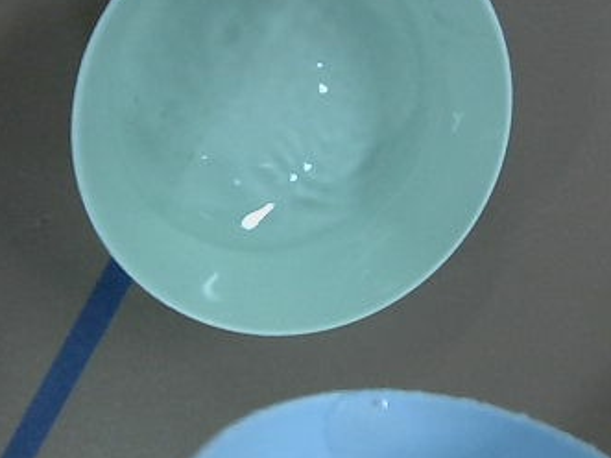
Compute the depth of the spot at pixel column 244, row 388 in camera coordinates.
Approx. 30.3 cm.

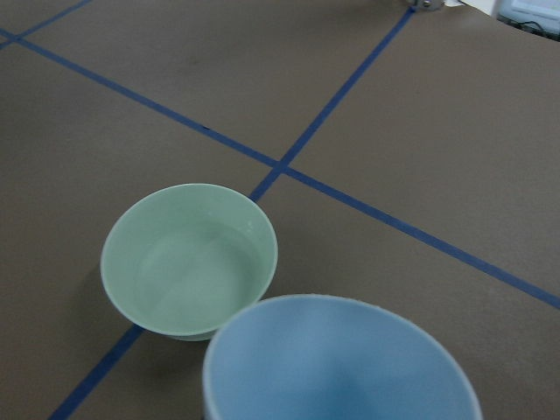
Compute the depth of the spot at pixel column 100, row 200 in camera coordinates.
Approx. 36.4 cm.

